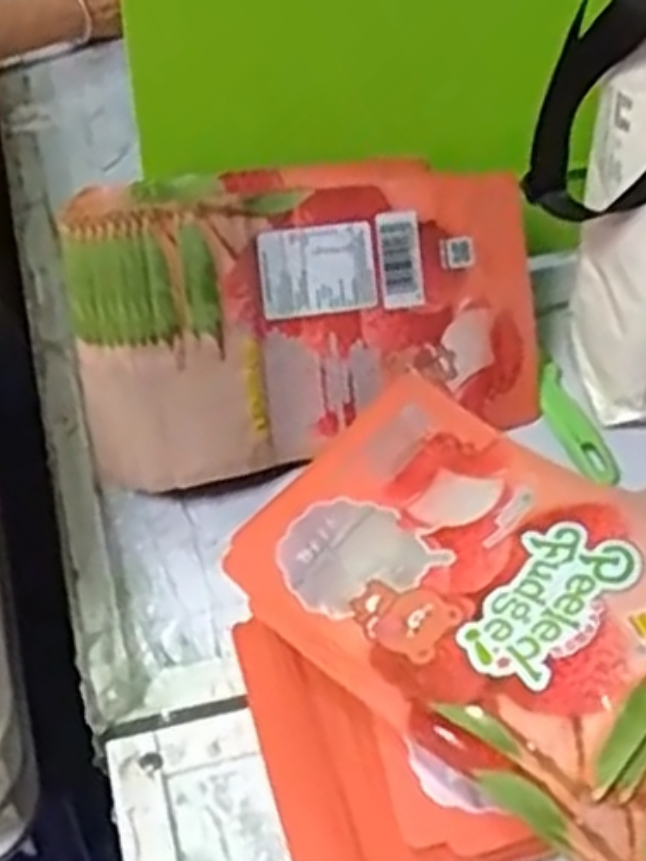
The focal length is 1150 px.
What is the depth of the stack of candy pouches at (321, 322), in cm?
68.6
